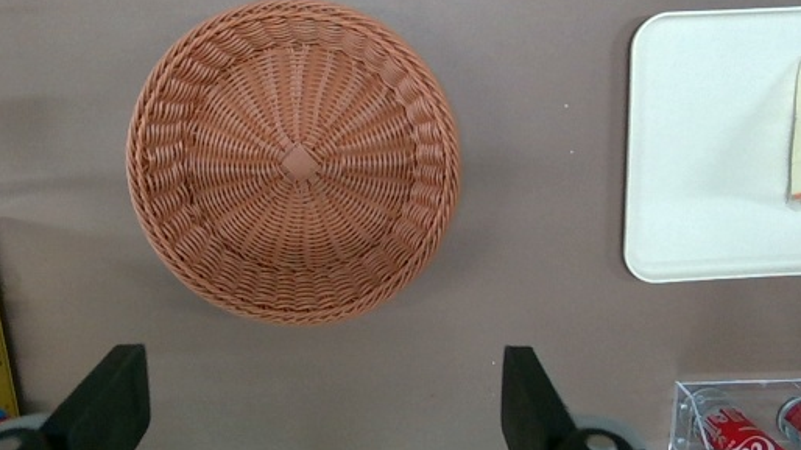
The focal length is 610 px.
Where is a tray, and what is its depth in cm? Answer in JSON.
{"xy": [697, 139], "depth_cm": 58.6}
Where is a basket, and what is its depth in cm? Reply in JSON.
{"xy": [293, 159], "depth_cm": 57.5}
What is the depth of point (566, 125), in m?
0.583
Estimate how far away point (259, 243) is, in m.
0.587
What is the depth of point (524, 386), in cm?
12.5
